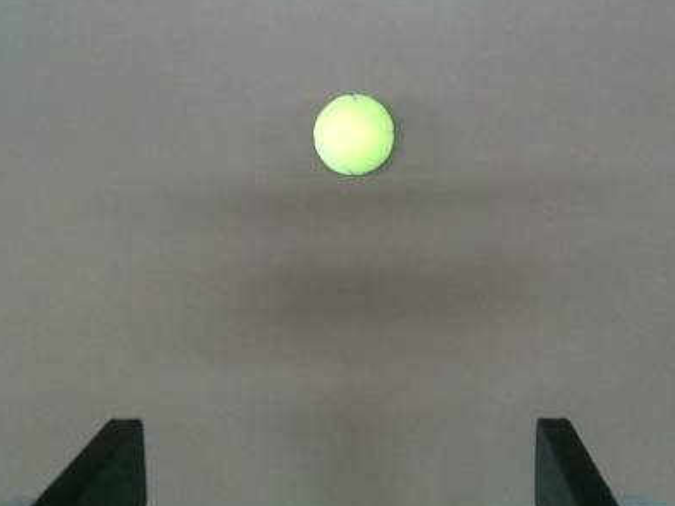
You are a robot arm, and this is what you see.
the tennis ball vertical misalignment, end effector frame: Up 2.8 inches
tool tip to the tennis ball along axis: 14.7 inches
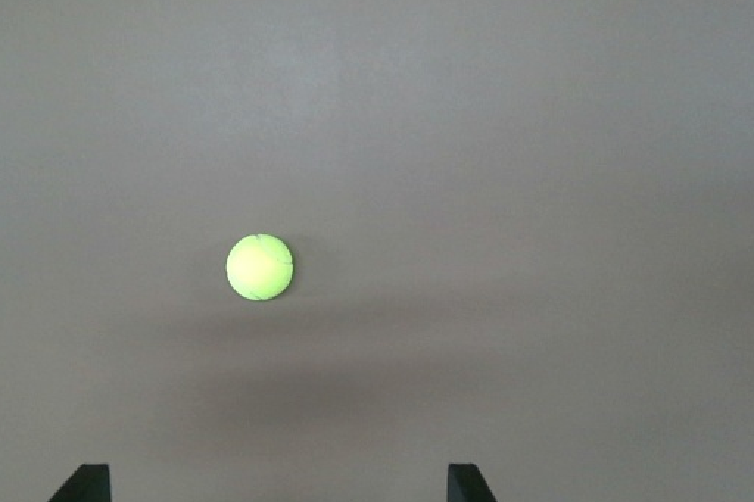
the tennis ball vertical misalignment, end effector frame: Up 1.0 inches
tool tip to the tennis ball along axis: 15.4 inches
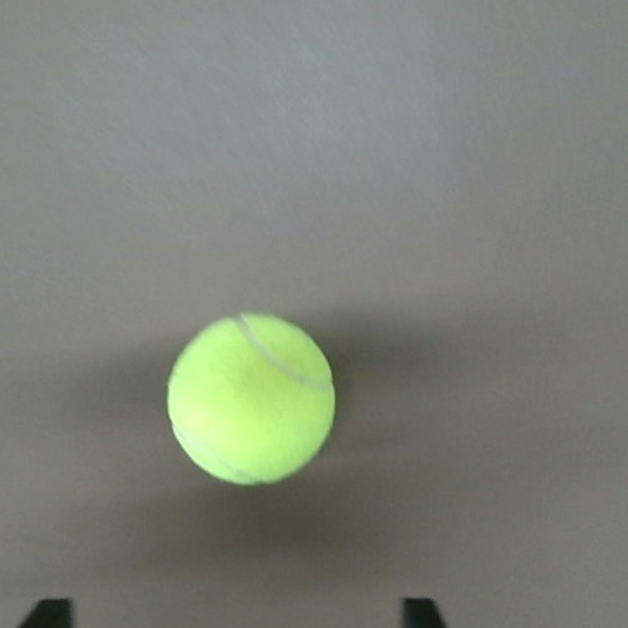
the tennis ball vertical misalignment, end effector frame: Up 1.8 inches
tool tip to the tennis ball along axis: 3.5 inches
